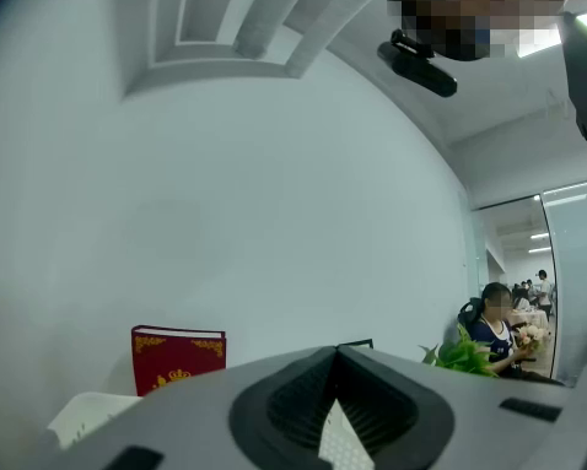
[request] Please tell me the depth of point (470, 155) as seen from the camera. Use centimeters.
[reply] 194.1 centimetres
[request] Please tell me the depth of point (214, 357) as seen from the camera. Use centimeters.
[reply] 28.7 centimetres
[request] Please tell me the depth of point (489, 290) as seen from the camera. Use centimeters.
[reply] 80.2 centimetres
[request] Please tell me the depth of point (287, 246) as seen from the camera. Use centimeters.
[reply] 52.9 centimetres
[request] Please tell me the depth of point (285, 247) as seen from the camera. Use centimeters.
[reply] 52.4 centimetres
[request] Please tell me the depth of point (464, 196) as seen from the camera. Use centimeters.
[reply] 176.5 centimetres
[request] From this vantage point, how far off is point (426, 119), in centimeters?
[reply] 192.5 centimetres
